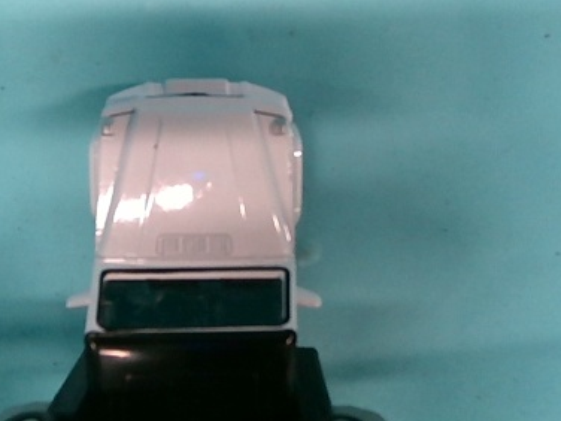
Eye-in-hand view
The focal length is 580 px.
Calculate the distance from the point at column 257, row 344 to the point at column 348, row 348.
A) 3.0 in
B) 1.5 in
A)
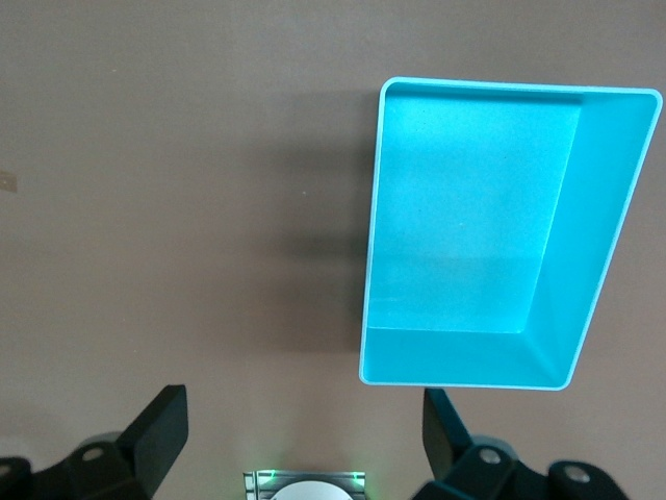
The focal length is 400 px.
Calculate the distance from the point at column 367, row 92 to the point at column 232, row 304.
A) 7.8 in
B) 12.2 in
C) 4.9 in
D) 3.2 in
B)
